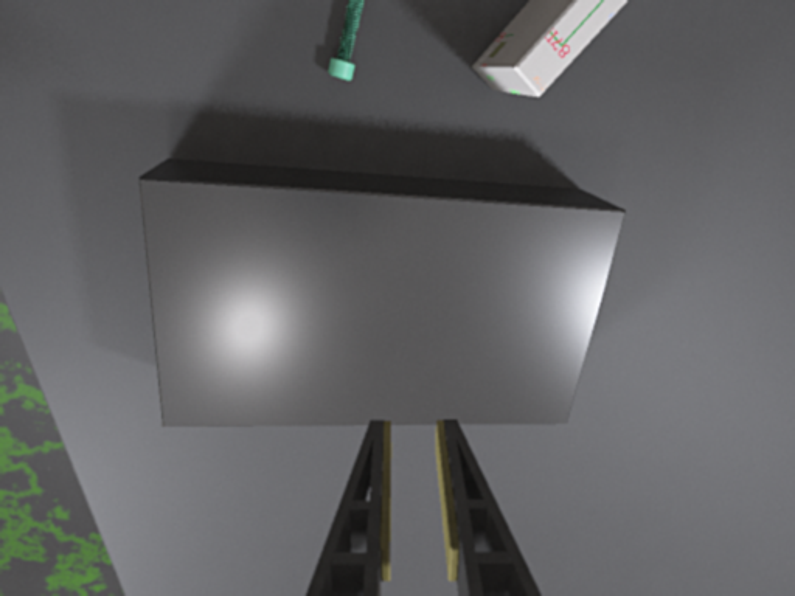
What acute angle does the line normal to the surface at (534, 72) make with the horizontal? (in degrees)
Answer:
89
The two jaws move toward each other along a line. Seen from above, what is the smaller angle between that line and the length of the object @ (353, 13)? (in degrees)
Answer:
74
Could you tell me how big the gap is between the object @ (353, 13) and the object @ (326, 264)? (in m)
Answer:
0.037
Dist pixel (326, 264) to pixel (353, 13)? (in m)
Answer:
0.095
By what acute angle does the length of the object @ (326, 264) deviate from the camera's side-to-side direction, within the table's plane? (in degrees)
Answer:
6
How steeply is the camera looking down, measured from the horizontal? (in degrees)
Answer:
65
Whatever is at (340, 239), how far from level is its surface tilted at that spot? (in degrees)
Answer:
0
